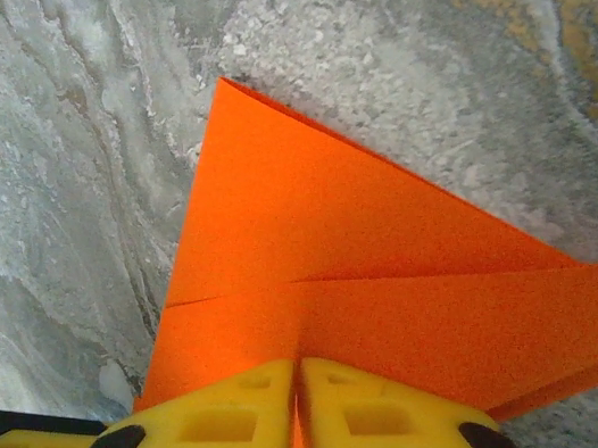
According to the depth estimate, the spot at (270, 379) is 3.2in from the camera.
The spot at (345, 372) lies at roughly 3.2in from the camera.
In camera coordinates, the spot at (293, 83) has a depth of 3.2in.
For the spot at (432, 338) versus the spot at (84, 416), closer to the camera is the spot at (432, 338).
